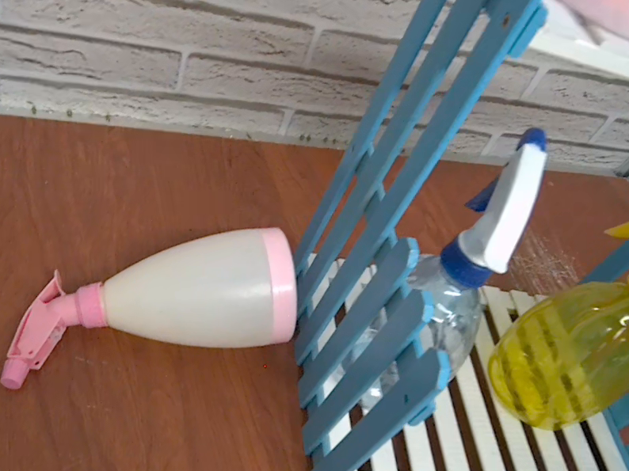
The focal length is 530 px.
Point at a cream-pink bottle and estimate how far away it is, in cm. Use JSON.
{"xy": [207, 293], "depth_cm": 37.4}
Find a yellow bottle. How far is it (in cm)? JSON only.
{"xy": [577, 349], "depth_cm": 40.5}
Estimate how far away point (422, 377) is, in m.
0.270
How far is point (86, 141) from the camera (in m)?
0.517
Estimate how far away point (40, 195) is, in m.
0.466
